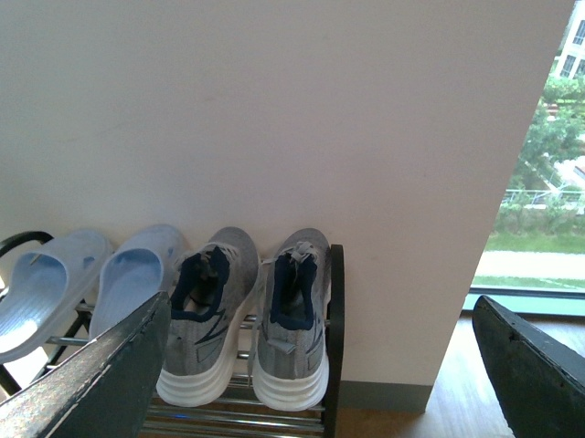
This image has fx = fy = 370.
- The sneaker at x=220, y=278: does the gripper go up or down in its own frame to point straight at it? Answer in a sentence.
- To aim directly at the sneaker at x=220, y=278, the end effector must shift, in its own frame, down.
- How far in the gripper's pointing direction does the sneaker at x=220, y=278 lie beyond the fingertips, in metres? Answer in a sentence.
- The axial distance from the jaws to the sneaker at x=220, y=278 is 0.263 m.
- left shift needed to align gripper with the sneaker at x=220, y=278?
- yep
